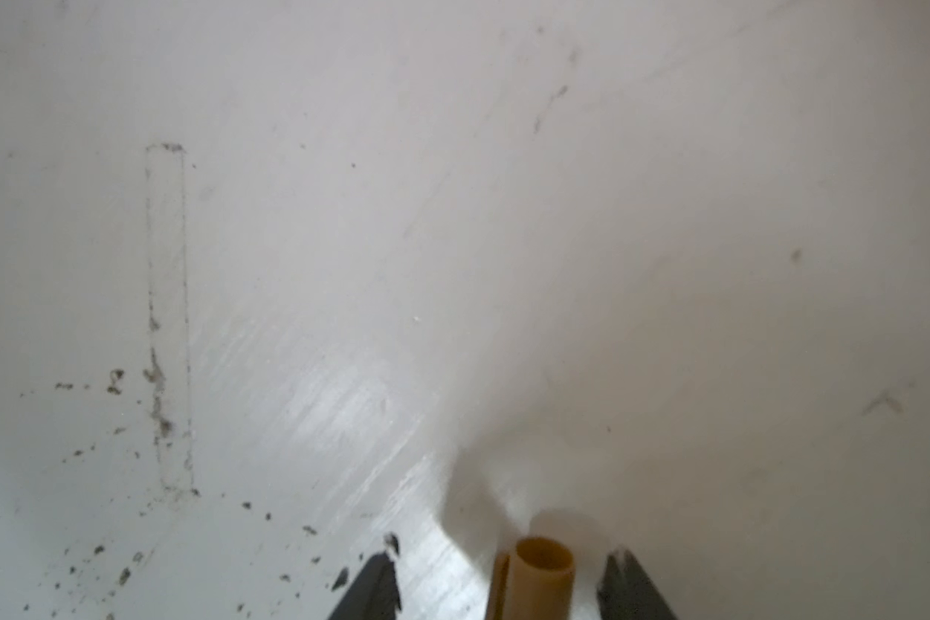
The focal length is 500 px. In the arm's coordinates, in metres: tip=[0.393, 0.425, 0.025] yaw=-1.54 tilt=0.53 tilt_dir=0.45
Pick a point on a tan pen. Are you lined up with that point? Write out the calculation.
Tan pen: pixel (533, 572)
Spot straight below the gripper: (503, 557)
Gap right in the image: about 0.007 m
Gap up in the image: about -0.001 m
Image right, in the arm's axes = (cos(yaw), sin(yaw)) = (cos(-1.54), sin(-1.54)) = (0.031, -1.000)
Image up, in the arm's axes = (-sin(yaw), cos(yaw)) = (1.000, 0.031)
Move = gap right * image right + gap up * image up = 0.007 * (0.031, -1.000) + (-0.001) * (1.000, 0.031) = (-0.001, -0.007) m
Goal = tip + move = (0.393, 0.425) + (-0.001, -0.007) = (0.392, 0.418) m
Distance to move = sqrt((-0.001)^2 + (-0.007)^2) = 0.007 m
Lined up (within 0.02 m)? 0.007 < 0.02, so yes
